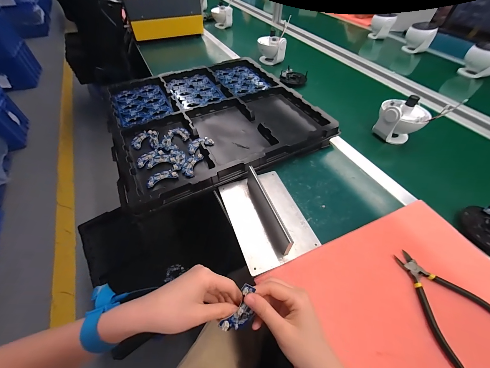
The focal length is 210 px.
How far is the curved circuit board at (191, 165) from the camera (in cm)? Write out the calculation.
Edge pixels: (198, 153), (186, 176)
True size ≈ 6.0 cm
Size in the image = √((198 - 186)² + (176 - 153)²) = 26 px
Depth = focal length · true size / size in the image = 210 · 6.0 / 26 = 48.5 cm
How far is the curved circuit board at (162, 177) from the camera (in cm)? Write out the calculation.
Edge pixels: (146, 184), (177, 172)
True size ≈ 7.2 cm
Size in the image = √((177 - 146)² + (184 - 172)²) = 33 px
Depth = focal length · true size / size in the image = 210 · 7.2 / 33 = 45.8 cm
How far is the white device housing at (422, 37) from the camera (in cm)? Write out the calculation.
Edge pixels: (401, 49), (437, 25)
True size ≈ 21.5 cm
Size in the image = √((437 - 401)² + (49 - 25)²) = 43 px
Depth = focal length · true size / size in the image = 210 · 21.5 / 43 = 105.0 cm
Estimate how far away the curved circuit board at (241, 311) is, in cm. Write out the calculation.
Edge pixels: (254, 286), (225, 331)
True size ≈ 6.8 cm
Size in the image = √((254 - 225)² + (331 - 286)²) = 54 px
Depth = focal length · true size / size in the image = 210 · 6.8 / 54 = 26.4 cm
